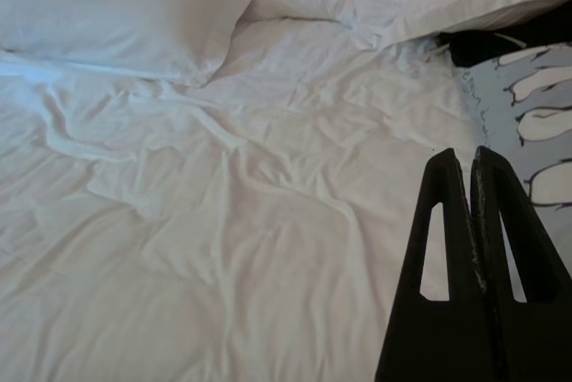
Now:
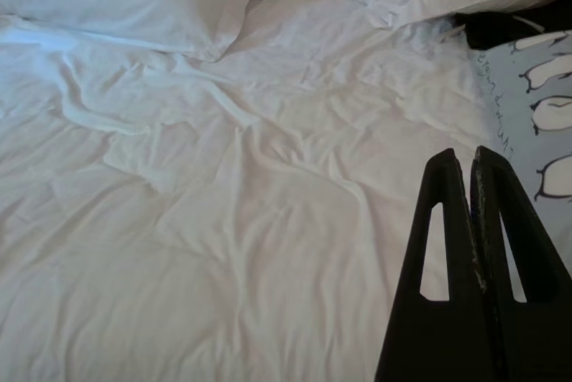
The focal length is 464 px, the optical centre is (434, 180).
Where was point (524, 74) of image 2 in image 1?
[509, 88]
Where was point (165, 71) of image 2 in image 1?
[151, 98]
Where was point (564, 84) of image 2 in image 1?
[547, 96]
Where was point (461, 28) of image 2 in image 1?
[445, 47]
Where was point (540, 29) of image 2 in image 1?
[522, 45]
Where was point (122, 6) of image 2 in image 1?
[107, 36]
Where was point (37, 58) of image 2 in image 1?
[20, 89]
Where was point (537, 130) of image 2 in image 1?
[523, 141]
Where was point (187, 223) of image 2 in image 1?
[174, 247]
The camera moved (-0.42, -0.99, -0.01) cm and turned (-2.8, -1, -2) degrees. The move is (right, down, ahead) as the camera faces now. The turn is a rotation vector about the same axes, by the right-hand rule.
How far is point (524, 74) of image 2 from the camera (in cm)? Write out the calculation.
In image 1: (509, 88)
Lens distortion: small
Corrected for the turn = (509, 88) rotated by (2.8, 1, 2) degrees = (522, 67)
Parallax in y = 67 − 74 = -7 px, too small to triangulate
Estimated depth ≈ 68.0 cm
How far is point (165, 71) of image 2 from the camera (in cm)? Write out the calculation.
In image 1: (151, 98)
Lens distortion: small
Corrected for the turn = (151, 98) rotated by (2.8, 1, 2) degrees = (163, 66)
Parallax in y = 66 − 71 = -5 px, too small to triangulate
Estimated depth ≈ 88.5 cm
